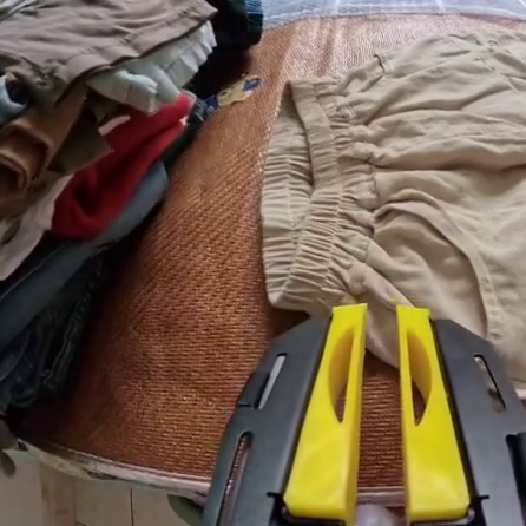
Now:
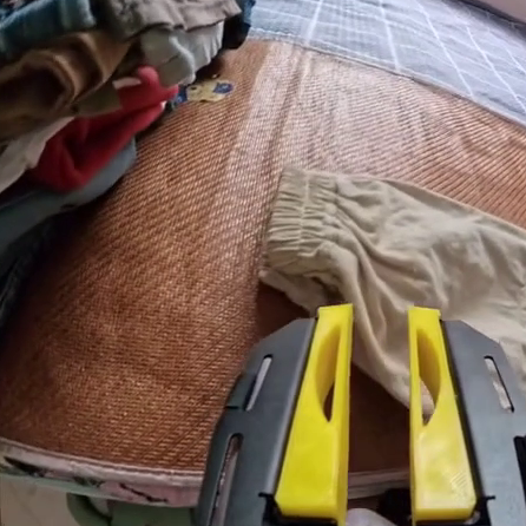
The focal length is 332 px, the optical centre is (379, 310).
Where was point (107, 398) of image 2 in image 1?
[160, 413]
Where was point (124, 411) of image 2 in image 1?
[174, 424]
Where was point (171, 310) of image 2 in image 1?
[208, 324]
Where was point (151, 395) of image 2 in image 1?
[196, 408]
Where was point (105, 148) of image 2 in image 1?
[120, 186]
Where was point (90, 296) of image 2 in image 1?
[140, 321]
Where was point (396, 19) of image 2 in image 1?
out of view
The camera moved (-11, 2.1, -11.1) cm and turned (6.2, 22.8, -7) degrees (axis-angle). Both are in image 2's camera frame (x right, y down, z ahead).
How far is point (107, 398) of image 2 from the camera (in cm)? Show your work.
Match in image 1: (160, 413)
Lens distortion: too large to triangulate
Estimated depth: about 35.1 cm
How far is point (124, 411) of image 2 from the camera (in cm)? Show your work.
Match in image 1: (174, 424)
Lens distortion: too large to triangulate
Estimated depth: about 35.4 cm
